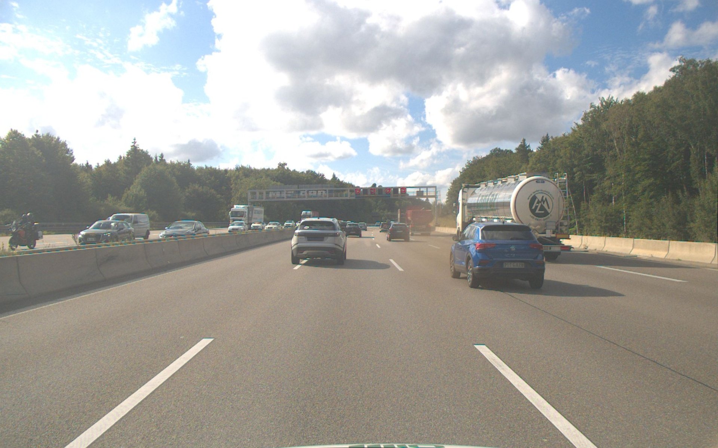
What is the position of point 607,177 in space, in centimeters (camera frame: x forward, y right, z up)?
(7927, 3188, 533)

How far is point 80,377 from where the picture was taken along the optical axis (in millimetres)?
5843

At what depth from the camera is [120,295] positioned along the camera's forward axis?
1215 centimetres

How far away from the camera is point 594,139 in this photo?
261 ft

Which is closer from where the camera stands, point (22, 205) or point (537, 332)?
point (537, 332)

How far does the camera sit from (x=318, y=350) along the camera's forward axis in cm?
729

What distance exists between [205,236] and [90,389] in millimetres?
25632

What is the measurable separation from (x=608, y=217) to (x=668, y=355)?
74453 millimetres

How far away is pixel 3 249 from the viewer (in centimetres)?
1280

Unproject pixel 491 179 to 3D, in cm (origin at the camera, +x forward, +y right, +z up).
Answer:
(3329, 696, 215)

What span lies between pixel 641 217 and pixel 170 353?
6331 cm

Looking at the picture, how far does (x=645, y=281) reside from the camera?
1647 centimetres

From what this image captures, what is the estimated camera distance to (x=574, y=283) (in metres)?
15.6

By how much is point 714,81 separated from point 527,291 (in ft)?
189

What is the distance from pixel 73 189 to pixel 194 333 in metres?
75.8

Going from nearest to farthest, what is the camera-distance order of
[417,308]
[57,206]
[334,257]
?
[417,308], [334,257], [57,206]

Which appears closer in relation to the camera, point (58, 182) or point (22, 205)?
point (22, 205)

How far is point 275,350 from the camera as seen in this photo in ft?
24.0

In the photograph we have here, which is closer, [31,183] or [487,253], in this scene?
[487,253]

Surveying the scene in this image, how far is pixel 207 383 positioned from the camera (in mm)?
5691

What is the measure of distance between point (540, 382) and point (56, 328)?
21.8ft

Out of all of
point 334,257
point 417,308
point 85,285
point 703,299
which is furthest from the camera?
point 334,257

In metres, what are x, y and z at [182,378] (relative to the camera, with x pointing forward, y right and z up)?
(5.86, -1.77, -1.46)
